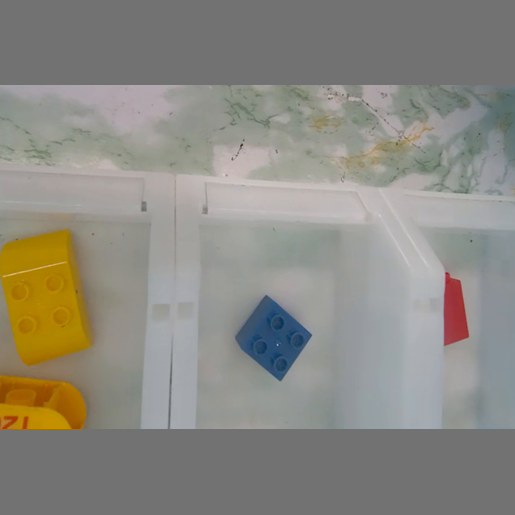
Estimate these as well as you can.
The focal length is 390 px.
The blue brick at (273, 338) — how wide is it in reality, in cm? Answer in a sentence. A grasp on the blue brick at (273, 338) requires a jaw opening of about 3.6 cm.
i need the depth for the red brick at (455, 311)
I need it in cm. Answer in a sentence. The camera sees the red brick at (455, 311) at a depth of 26.6 cm.
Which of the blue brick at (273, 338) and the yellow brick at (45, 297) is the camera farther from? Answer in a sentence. Seen from the camera, of the blue brick at (273, 338) and the yellow brick at (45, 297) the further one is the blue brick.
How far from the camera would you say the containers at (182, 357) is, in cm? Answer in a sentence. Relative to the camera, the containers at (182, 357) sits at a depth of 15.9 cm.
